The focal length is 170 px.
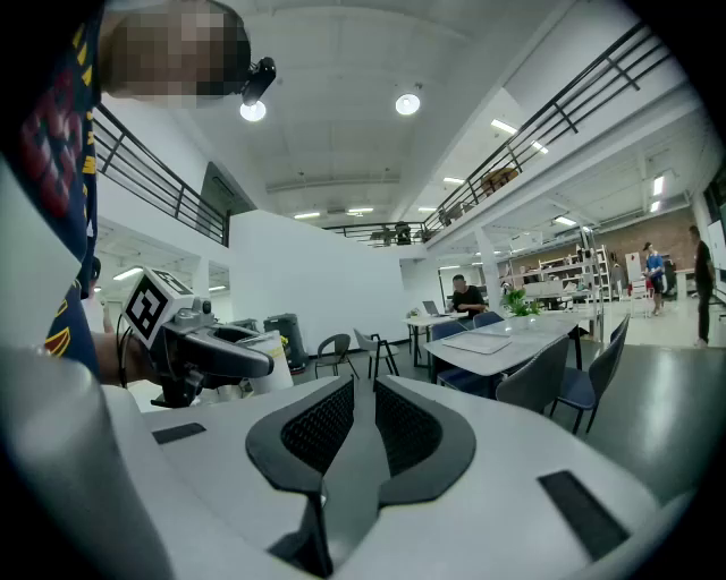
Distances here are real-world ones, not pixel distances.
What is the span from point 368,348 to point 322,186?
6728 millimetres

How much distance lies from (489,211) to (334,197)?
6321 mm

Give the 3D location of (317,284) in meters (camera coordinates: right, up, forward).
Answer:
(-0.974, 0.109, 3.582)

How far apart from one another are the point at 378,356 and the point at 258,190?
21.533ft

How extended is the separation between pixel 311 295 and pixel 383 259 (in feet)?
5.999

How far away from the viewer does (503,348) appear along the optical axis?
0.748 meters

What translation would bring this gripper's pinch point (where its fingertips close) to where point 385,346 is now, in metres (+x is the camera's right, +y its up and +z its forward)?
(0.297, -0.675, 2.041)

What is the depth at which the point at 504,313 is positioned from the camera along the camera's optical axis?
321.4cm

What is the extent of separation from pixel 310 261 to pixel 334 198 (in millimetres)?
5117

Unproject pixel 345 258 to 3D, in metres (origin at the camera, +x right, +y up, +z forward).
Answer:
(-0.382, 0.690, 3.733)

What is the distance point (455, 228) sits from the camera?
4.093 m

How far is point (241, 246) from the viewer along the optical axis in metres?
3.352

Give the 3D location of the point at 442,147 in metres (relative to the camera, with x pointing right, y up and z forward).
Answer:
(2.287, 4.064, 3.780)

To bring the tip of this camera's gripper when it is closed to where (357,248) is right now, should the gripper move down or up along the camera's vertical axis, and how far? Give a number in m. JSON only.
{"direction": "up", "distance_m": 0.992}

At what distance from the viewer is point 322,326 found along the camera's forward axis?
3.567 m

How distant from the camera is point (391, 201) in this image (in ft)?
26.712

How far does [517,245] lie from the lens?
248.6 cm

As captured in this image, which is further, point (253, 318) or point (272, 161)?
point (272, 161)

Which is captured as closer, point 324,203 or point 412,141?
point 412,141

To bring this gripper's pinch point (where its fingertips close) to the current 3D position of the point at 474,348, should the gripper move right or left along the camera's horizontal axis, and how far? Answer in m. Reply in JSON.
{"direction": "right", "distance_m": 0.646}

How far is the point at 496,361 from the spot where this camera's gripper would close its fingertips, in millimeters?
868

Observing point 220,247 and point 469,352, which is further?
point 220,247

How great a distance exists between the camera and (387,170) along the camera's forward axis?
579.0 cm

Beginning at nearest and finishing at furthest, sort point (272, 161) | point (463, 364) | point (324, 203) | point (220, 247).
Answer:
point (463, 364)
point (220, 247)
point (272, 161)
point (324, 203)

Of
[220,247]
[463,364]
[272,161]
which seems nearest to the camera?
[463,364]

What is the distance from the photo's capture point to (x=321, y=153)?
4.833m

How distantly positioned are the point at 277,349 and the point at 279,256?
3766mm
